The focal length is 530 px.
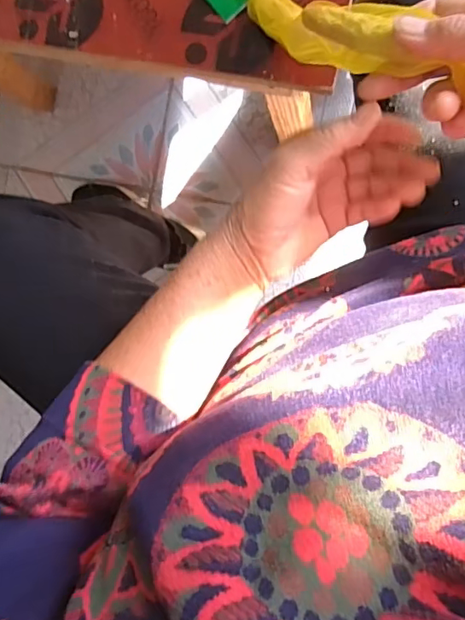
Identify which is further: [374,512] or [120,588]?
[120,588]

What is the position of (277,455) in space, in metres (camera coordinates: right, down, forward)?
(0.017, 0.054, 0.199)

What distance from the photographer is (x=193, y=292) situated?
0.318m

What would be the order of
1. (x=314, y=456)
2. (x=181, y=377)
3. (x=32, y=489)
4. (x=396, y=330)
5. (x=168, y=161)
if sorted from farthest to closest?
(x=168, y=161), (x=181, y=377), (x=32, y=489), (x=396, y=330), (x=314, y=456)

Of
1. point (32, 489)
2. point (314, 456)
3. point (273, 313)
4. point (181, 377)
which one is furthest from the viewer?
point (273, 313)

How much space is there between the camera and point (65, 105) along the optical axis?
3.070 feet

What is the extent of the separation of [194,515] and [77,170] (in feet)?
2.756

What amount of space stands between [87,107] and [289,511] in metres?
0.901

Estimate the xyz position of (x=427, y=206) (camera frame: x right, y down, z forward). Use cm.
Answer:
(16.2, -8.6, 42.6)

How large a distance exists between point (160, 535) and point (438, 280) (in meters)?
0.231

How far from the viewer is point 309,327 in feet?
1.115

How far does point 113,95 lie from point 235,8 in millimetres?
587

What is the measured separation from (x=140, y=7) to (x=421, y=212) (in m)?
0.277

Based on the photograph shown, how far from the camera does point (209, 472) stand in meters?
0.209

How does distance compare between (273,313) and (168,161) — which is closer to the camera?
(273,313)

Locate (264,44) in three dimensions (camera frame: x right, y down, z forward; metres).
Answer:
(0.023, -0.193, 0.374)

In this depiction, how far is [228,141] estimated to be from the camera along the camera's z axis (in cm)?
87.5

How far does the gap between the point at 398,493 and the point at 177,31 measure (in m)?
0.360

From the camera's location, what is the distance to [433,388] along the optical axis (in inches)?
7.97

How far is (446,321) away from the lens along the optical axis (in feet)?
0.810

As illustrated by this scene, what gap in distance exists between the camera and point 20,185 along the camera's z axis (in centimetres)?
93.8

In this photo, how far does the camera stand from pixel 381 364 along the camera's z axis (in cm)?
22.6

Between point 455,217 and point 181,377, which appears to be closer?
point 181,377
